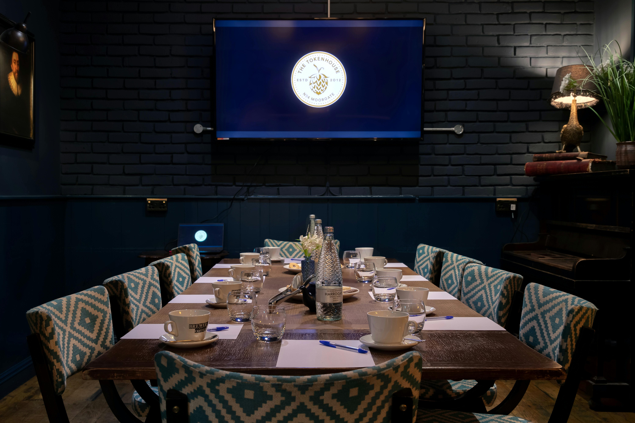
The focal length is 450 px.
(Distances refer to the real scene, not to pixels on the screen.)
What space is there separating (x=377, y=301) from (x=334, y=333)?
1.48ft

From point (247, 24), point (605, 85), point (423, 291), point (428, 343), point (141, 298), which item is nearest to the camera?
point (428, 343)

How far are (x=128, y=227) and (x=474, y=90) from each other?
10.0ft

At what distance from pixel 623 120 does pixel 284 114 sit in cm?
228

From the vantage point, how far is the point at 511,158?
3727 mm

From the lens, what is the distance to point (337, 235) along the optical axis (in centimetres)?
369

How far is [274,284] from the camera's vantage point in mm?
1998

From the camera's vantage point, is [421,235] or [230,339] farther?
[421,235]

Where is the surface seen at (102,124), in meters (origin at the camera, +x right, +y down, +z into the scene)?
(-1.75, -0.71, 3.65)

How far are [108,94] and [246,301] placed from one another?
9.57ft

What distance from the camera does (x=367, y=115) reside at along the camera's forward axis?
359 centimetres

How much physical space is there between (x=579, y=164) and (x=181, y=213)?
2953 millimetres

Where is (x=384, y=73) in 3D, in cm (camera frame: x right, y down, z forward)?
(54, -110, 357)

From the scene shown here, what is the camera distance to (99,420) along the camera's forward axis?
2287mm

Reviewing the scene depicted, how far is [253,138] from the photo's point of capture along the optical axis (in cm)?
356

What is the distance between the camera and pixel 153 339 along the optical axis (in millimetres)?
1164

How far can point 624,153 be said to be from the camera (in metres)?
2.58

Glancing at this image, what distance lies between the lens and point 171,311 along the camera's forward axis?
54.7 inches

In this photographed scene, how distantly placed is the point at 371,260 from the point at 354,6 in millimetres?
2383

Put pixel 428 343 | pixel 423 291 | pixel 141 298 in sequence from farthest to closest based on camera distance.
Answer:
pixel 141 298 > pixel 423 291 > pixel 428 343

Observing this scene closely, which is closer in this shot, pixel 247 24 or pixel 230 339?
pixel 230 339

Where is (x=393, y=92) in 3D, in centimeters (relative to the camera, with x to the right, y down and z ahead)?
(61, -95, 358)
